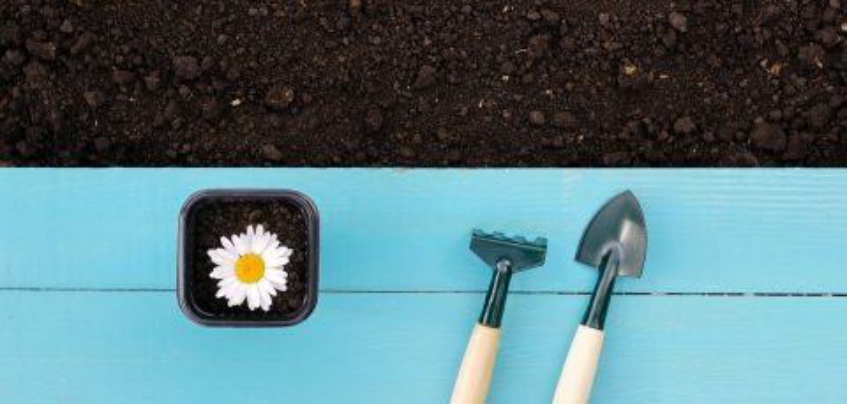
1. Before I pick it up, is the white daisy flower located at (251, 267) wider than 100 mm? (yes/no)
No.
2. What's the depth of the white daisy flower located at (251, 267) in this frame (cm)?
78.3 cm from the camera.
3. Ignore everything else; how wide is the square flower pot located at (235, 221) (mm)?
Best guess: 78 mm.
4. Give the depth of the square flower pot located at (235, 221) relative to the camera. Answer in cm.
Somewhere near 82.4 cm.
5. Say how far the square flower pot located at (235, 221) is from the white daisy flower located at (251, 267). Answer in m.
Somewhere around 0.050 m.
